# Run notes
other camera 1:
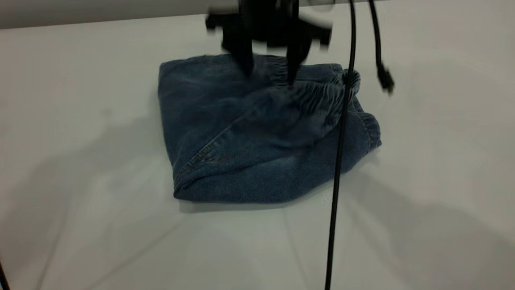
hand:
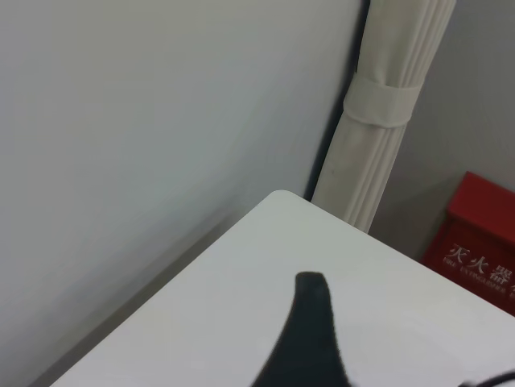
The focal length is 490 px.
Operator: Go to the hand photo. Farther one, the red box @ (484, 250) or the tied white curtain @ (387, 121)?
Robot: red box
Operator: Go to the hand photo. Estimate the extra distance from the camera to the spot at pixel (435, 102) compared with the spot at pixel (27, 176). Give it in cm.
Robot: 109.1
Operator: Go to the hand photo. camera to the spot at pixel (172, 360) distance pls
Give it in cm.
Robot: 61.7
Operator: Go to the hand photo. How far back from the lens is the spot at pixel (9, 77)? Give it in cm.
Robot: 43.6
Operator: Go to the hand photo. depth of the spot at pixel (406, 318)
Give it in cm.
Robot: 72.5
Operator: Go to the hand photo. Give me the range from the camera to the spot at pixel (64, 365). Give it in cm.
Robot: 73.6
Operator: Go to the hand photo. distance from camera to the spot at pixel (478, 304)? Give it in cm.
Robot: 76.9
